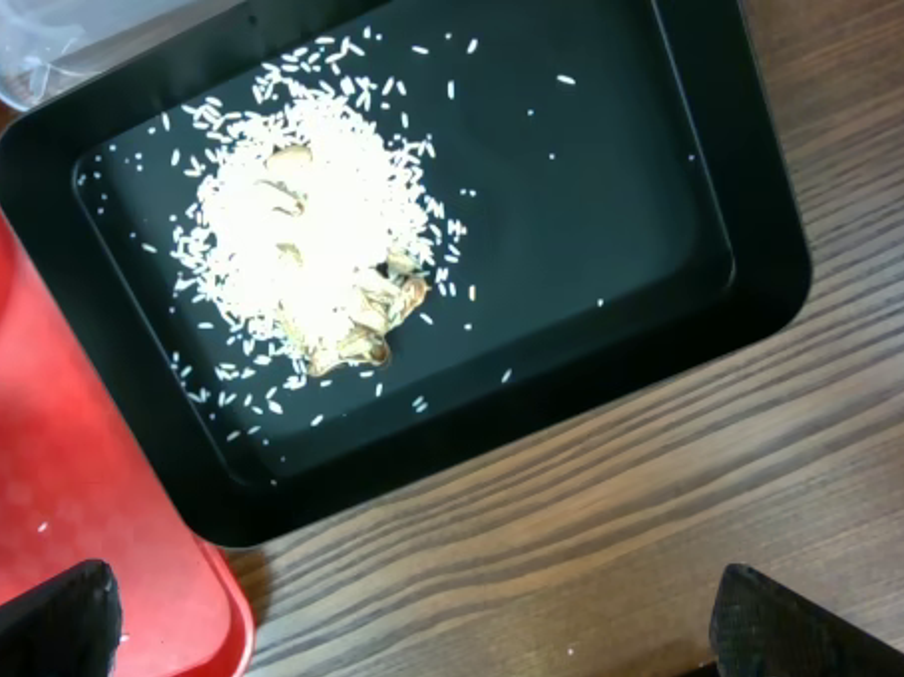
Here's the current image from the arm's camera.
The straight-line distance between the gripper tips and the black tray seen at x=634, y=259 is 220 mm.
